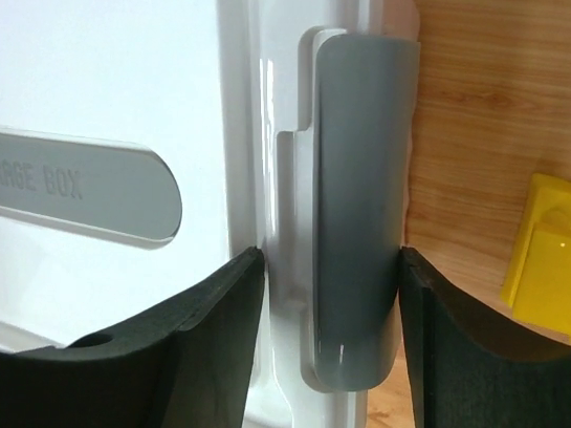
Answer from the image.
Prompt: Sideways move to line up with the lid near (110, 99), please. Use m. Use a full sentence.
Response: The lateral offset of the lid near (110, 99) from the gripper fingertips is 0.073 metres left.

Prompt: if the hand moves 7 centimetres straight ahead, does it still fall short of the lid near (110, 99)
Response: no

